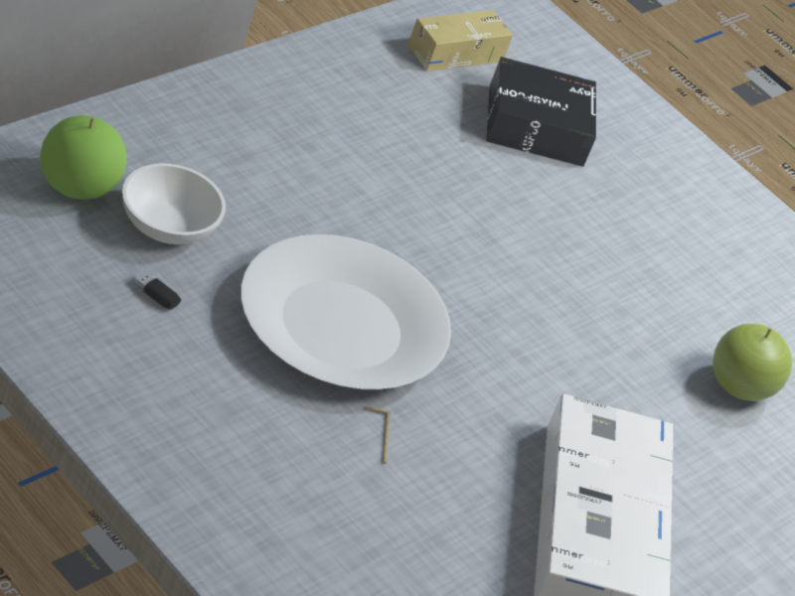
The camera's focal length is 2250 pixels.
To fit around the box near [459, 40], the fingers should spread five centimetres.
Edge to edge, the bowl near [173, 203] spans nine centimetres.
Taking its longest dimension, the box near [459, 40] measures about ten centimetres.
